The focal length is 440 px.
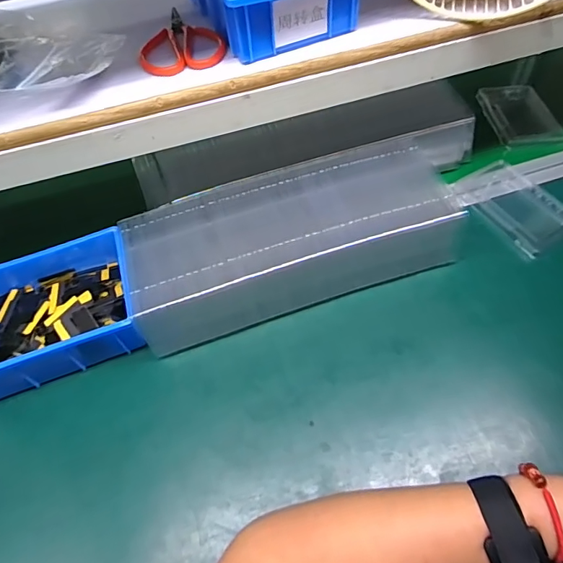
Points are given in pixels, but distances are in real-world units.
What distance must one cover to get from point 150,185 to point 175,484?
308 mm

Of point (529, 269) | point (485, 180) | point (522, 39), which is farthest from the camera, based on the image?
point (485, 180)

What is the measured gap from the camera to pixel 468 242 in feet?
1.729

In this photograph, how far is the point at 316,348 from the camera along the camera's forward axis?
1.559ft

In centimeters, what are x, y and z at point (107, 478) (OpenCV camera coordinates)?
(-16.0, 17.5, 43.2)

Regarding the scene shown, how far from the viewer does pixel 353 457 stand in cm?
42.0

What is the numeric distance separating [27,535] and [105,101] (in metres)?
0.378

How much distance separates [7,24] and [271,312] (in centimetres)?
39.3

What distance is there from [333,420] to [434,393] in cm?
9.9

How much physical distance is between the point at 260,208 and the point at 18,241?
60.4 cm

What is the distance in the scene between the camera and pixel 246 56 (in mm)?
371

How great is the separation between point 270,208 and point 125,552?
32.8cm

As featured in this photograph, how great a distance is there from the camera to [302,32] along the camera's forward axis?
37.6cm

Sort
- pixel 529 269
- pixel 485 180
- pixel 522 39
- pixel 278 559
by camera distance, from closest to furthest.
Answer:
1. pixel 278 559
2. pixel 522 39
3. pixel 529 269
4. pixel 485 180

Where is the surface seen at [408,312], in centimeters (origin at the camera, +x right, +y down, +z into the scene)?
(13.8, 3.0, 49.2)

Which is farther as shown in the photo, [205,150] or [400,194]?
[205,150]

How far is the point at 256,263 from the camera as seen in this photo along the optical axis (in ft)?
1.396

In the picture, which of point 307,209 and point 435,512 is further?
point 307,209

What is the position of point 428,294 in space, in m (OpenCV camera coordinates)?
(0.163, 0.011, 0.504)

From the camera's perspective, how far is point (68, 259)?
0.529m

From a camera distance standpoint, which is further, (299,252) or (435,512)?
(299,252)

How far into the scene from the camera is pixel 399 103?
0.552 metres

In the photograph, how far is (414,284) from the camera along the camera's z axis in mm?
507
